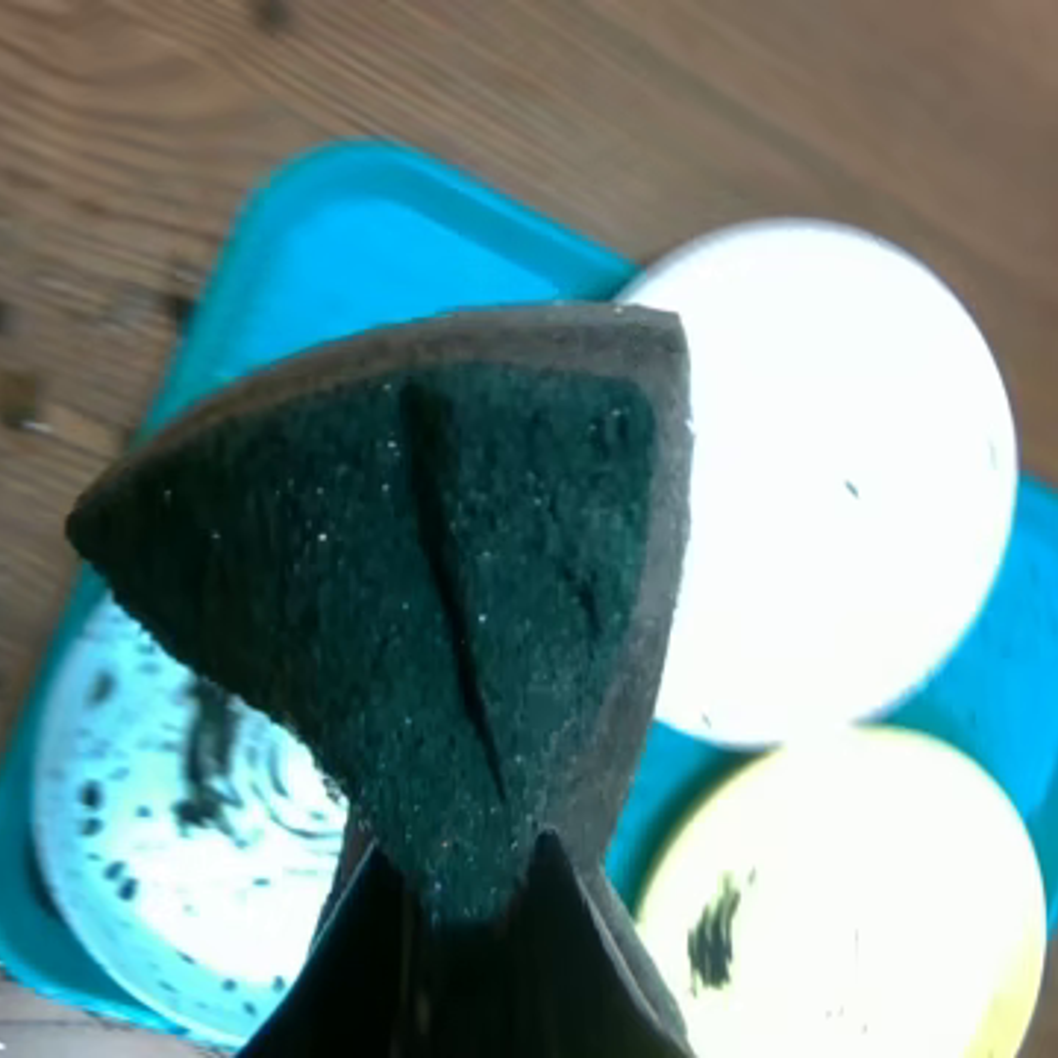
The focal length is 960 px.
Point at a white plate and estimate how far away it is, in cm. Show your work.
Position in the image: (853, 421)
Edge pixels: (804, 220), (850, 720)
Apparent size = sqrt((850 - 804)**2 + (720 - 220)**2) = 502 px
Actual size ~ 18.4 cm
Distance from the camera = focal length * actual size / apparent size = 960 * 18.4 / 502 = 35.2 cm
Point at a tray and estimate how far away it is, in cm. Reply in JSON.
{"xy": [383, 239], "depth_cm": 32.9}
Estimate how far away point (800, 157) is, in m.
0.373
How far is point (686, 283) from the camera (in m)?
0.326
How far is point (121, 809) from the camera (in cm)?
31.8
